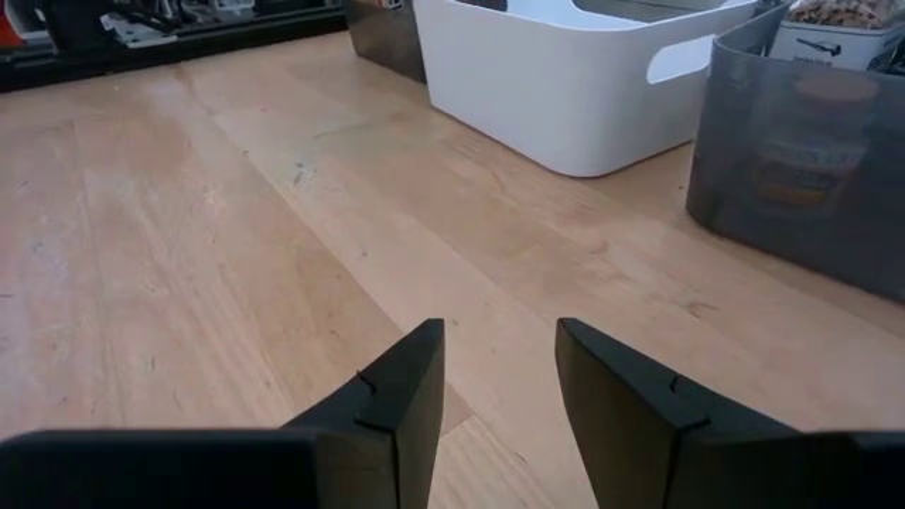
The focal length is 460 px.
1. wrist view, fingers at the white bin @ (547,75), up or down?
The gripper should go up.
2. What distance along the pointing axis separates the jaws from the white bin?
The white bin: 0.169 m.
3. lateral offset of the white bin from the gripper fingers?
I'd say 0.039 m to the right.
